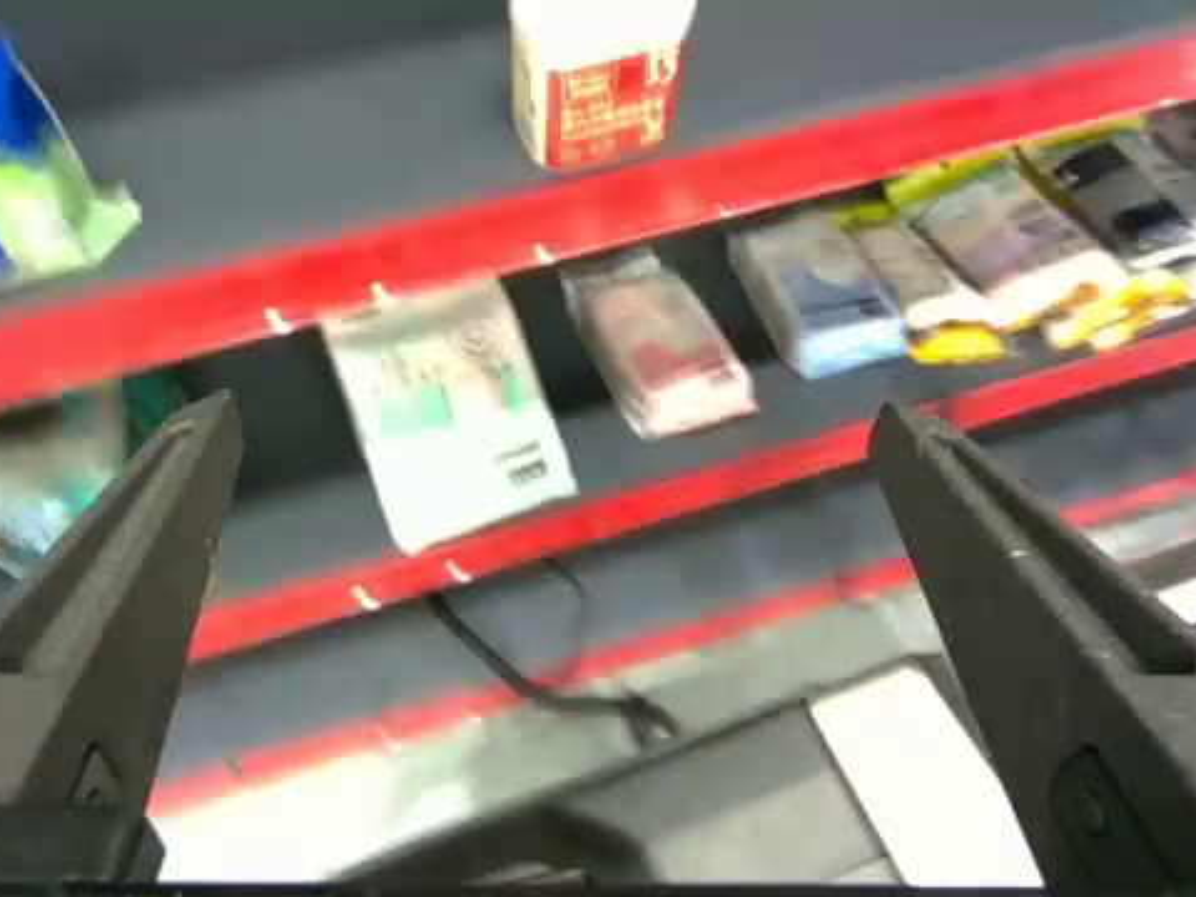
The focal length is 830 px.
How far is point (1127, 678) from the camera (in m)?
0.080
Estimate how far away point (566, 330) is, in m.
0.864
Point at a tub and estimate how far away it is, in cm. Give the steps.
Location: (596, 75)
Edges: (512, 85), (678, 85)
Apparent size = 678 - 512 = 166 px
Actual size ≈ 8.5 cm
Depth = focal length × actual size / apparent size = 830 × 8.5 / 166 = 42.5 cm
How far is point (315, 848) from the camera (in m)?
1.044
